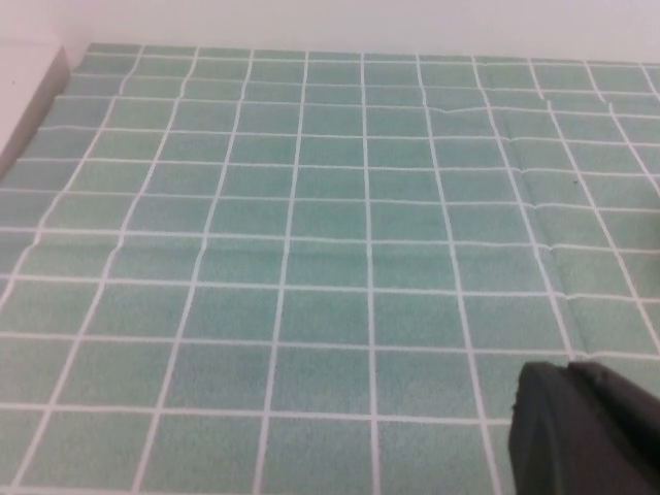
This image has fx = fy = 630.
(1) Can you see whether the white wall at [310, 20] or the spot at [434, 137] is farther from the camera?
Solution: white wall at [310, 20]
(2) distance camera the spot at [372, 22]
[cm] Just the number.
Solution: 55.9
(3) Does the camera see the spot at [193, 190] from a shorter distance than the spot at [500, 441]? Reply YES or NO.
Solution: NO.
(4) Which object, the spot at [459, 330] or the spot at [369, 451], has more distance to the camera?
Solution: spot at [459, 330]
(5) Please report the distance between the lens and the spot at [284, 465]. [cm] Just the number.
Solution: 26.5
